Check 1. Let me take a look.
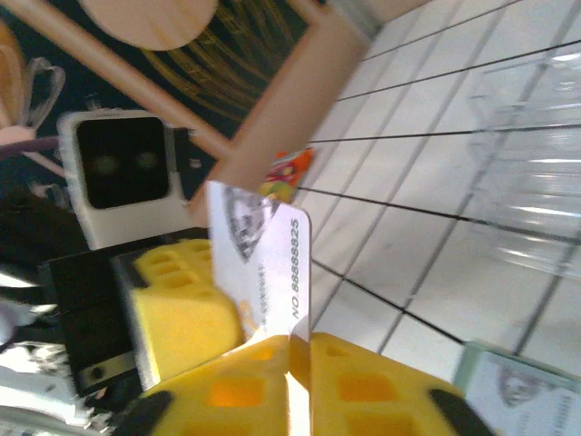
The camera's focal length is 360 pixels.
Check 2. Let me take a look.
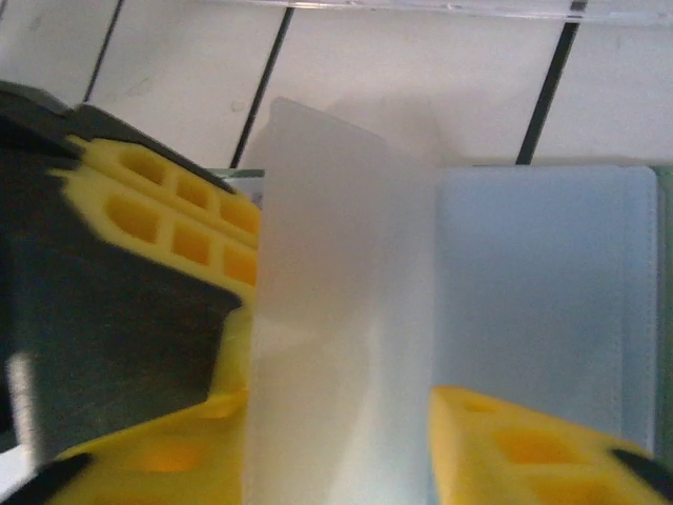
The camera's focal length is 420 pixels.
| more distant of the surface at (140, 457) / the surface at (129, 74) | the surface at (129, 74) |
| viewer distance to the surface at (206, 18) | 7 inches |
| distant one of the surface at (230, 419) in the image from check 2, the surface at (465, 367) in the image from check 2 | the surface at (465, 367) in the image from check 2 |
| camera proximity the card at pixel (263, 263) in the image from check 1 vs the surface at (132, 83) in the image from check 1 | the card at pixel (263, 263) in the image from check 1 |
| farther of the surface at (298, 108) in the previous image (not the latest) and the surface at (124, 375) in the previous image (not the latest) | the surface at (298, 108) in the previous image (not the latest) |
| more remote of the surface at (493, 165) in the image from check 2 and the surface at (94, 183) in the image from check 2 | the surface at (493, 165) in the image from check 2 |
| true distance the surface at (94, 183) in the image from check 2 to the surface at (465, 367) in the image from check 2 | 4 inches |
